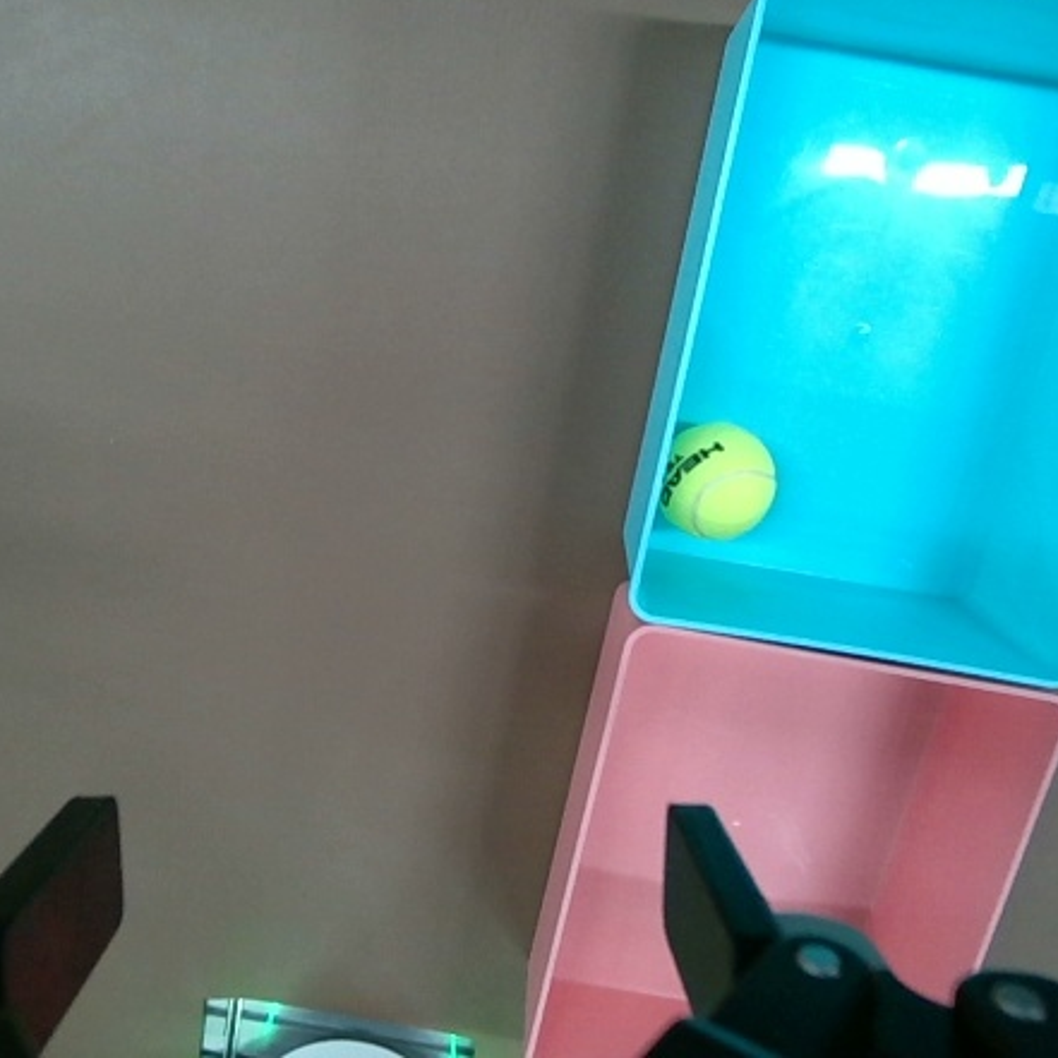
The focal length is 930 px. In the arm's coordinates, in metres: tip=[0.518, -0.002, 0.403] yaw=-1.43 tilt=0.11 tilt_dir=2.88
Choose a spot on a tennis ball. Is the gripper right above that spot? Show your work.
Tennis ball: pixel (720, 481)
Where the gripper would land: (465, 442)
Gap right in the picture ~ 0.139 m
Gap up in the picture ~ -0.012 m
Picture right, in the arm's axes = (cos(yaw), sin(yaw)) = (cos(-1.43), sin(-1.43)) = (0.140, -0.990)
Picture up, in the arm's axes = (-sin(yaw), cos(yaw)) = (0.990, 0.140)
Move = gap right * picture right + gap up * picture up = 0.139 * (0.140, -0.990) + (-0.012) * (0.990, 0.140) = (0.008, -0.139) m
Goal = tip + move = (0.518, -0.002) + (0.008, -0.139) = (0.526, -0.141) m
Length of the move = sqrt(0.008**2 + (-0.139)**2) = 0.139 m
Lined up (within 0.02 m)? 0.139 >= 0.02, so no
